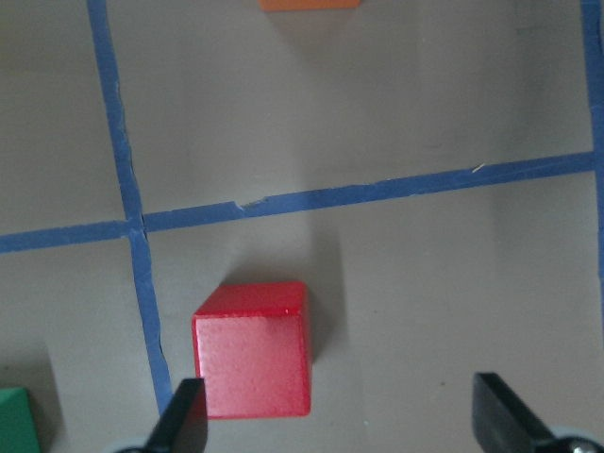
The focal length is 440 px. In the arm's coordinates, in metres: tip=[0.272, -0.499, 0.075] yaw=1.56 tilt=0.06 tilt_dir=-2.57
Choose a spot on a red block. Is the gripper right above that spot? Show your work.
Red block: pixel (250, 327)
Spot straight below the gripper: (331, 324)
Offset right in the picture ≈ -0.035 m
Offset up in the picture ≈ 0.014 m
Picture right, in the arm's axes = (cos(yaw), sin(yaw)) = (cos(1.56), sin(1.56)) = (0.011, 1.000)
Picture up, in the arm's axes = (-sin(yaw), cos(yaw)) = (-1.000, 0.011)
Move = offset right · picture right + offset up · picture up = -0.035 · (0.011, 1.000) + 0.014 · (-1.000, 0.011) = (-0.014, -0.035) m
Target = tip + move = (0.272, -0.499) + (-0.014, -0.035) = (0.258, -0.534) m
Distance to move = √((-0.014)² + (-0.035)²) = 0.038 m
Lined up (within 0.02 m)? 0.038 ≥ 0.02, so no
